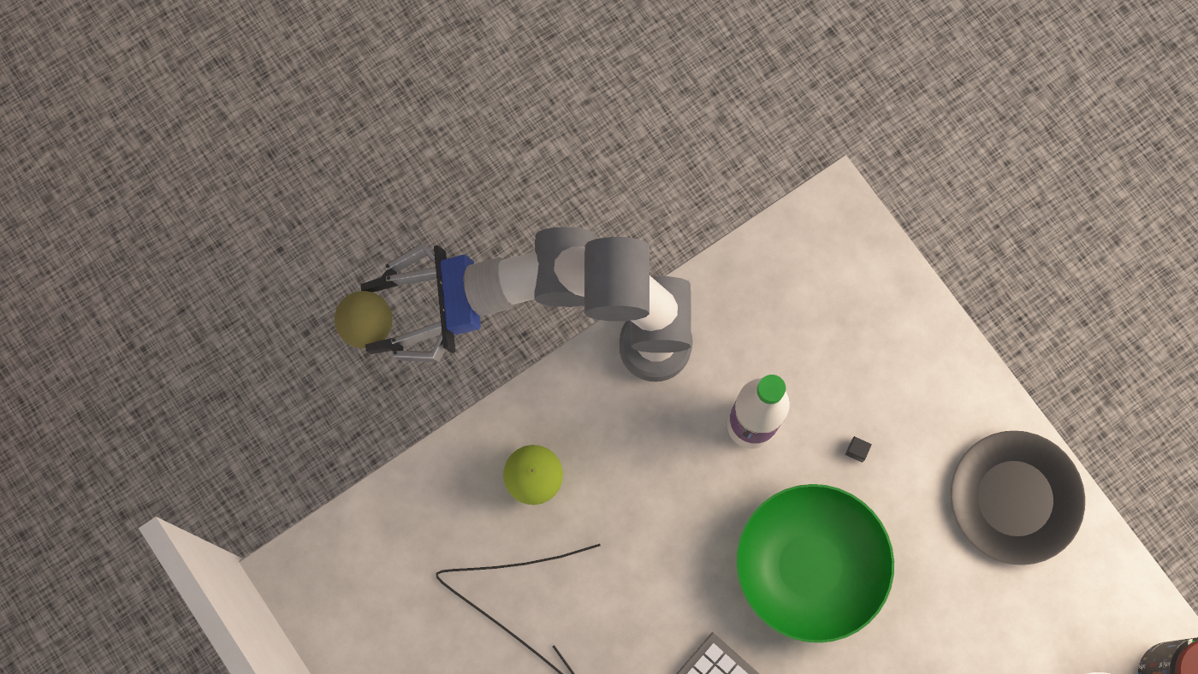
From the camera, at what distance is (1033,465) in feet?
6.697

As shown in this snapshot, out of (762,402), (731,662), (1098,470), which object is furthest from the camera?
(1098,470)

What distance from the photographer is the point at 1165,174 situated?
3027mm

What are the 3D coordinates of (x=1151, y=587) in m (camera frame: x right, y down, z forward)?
(0.664, 0.301, 2.014)

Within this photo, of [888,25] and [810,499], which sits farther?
[888,25]

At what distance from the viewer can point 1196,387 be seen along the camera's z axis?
293.9 cm

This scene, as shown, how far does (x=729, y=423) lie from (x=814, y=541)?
17.5cm

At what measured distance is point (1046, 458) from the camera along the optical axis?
80.19 inches

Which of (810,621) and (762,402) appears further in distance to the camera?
(810,621)

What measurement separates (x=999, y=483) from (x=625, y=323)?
494 mm

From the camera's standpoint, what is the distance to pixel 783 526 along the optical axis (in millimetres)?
2018

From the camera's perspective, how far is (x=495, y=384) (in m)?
2.929

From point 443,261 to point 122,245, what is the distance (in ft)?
4.154

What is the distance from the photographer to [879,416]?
6.752ft

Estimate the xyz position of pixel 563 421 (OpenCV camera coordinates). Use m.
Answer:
(-0.044, 0.103, 2.053)

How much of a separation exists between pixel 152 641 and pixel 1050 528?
155.2 cm

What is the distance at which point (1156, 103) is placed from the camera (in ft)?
10.030
